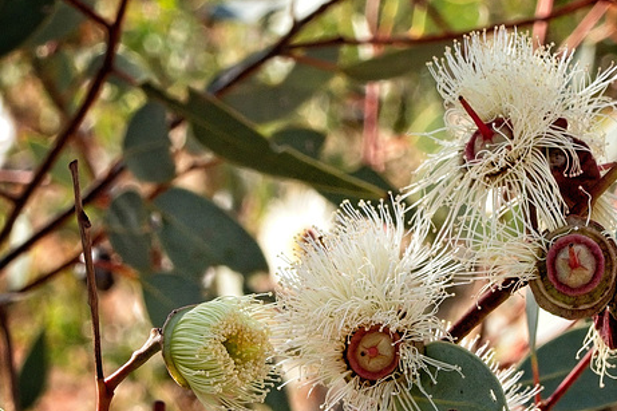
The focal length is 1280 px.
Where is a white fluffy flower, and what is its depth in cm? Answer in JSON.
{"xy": [514, 142], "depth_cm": 29.2}
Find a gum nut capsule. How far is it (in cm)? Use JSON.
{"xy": [576, 271], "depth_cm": 27.0}
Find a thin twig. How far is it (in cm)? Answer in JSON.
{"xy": [90, 275], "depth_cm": 25.0}
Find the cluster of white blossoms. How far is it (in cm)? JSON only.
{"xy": [418, 265], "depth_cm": 29.2}
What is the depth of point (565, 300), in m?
0.275
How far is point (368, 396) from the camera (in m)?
0.282
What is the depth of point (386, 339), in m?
0.282
